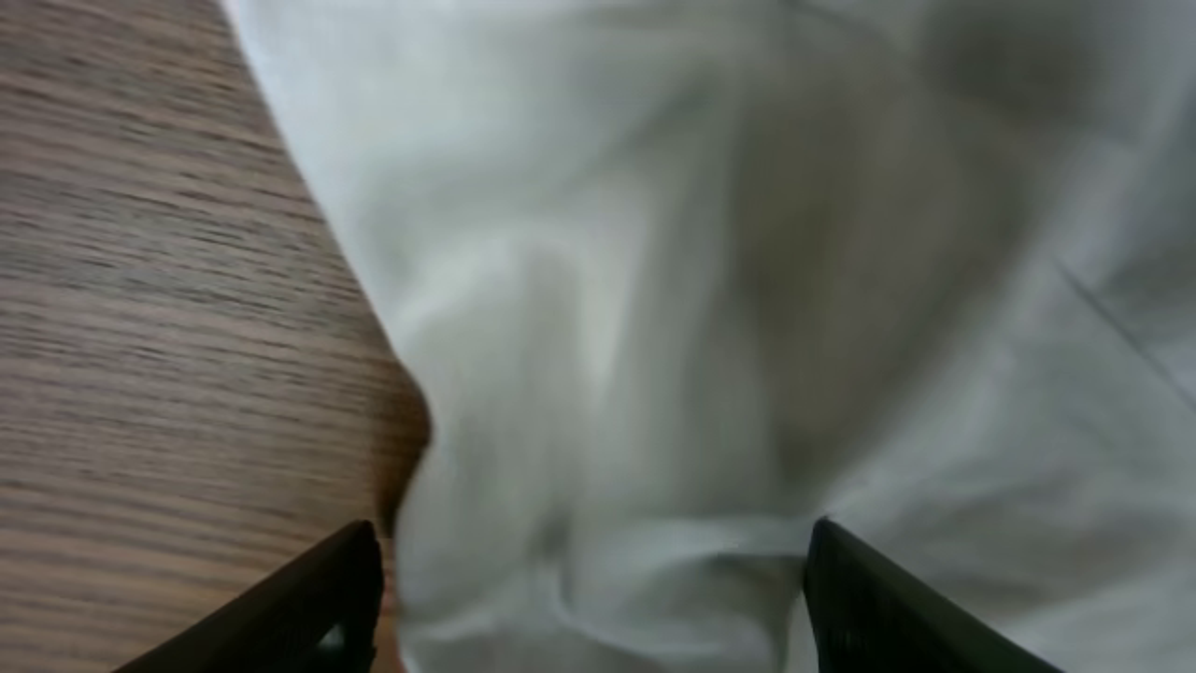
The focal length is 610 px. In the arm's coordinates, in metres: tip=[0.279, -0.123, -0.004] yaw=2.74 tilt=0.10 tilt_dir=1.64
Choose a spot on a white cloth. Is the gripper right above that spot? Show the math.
White cloth: pixel (767, 240)
Going straight down, the gripper lands at: (592, 545)
Gap right in the picture ≈ 0.021 m
Gap up in the picture ≈ 0.049 m
Picture right, in the arm's axes = (cos(yaw), sin(yaw)) = (cos(2.74), sin(2.74)) = (-0.920, 0.391)
Picture up, in the arm's axes = (-sin(yaw), cos(yaw)) = (-0.391, -0.920)
Move = gap right × picture right + gap up × picture up = 0.021 × (-0.920, 0.391) + 0.049 × (-0.391, -0.920) = (-0.038, -0.037) m
Goal = tip + move = (0.279, -0.123) + (-0.038, -0.037) = (0.241, -0.160) m
Length of the move = √((-0.038)² + (-0.037)²) = 0.053 m
Lined up (within 0.02 m)? 0.053 ≥ 0.02, so no
